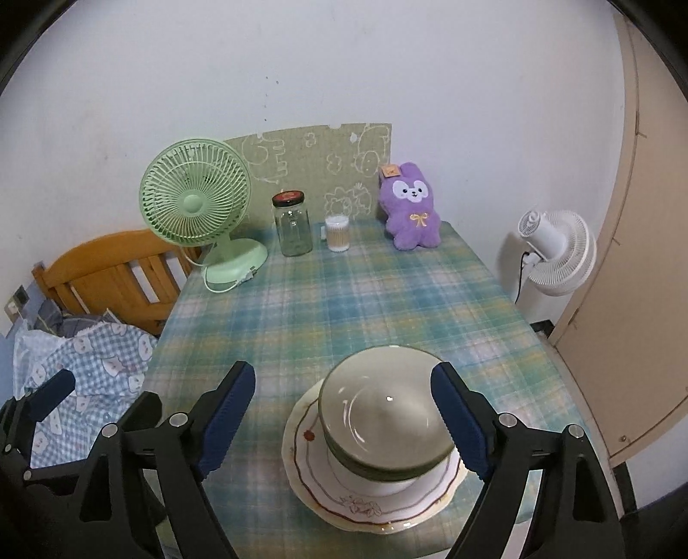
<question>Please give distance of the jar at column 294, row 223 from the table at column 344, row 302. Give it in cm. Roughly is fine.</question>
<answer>20 cm</answer>
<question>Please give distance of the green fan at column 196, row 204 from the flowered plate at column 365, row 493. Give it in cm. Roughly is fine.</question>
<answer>48 cm</answer>
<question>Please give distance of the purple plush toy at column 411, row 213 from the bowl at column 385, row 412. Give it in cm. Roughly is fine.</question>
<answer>48 cm</answer>
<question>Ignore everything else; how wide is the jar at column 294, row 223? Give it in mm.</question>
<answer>73 mm</answer>
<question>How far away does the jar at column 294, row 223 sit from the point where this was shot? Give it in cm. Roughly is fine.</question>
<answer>54 cm</answer>
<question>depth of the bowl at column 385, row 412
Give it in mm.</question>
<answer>202 mm</answer>
